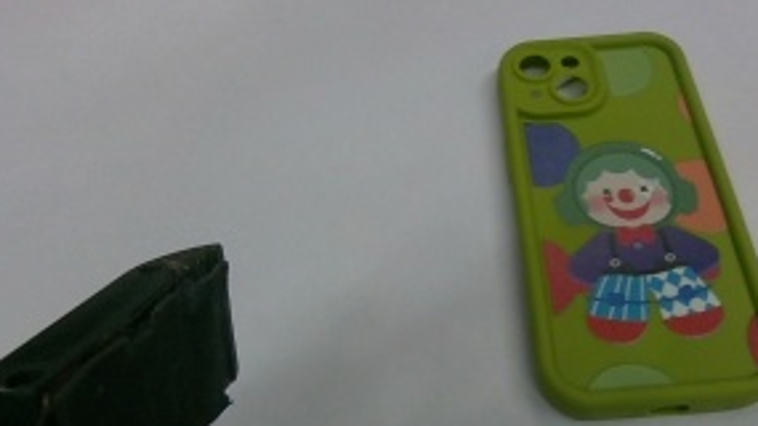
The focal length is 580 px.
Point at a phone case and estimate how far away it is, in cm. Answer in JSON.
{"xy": [652, 310], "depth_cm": 18.1}
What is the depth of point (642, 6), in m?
0.262
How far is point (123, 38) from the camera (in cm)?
27.1
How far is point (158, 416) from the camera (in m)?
0.070
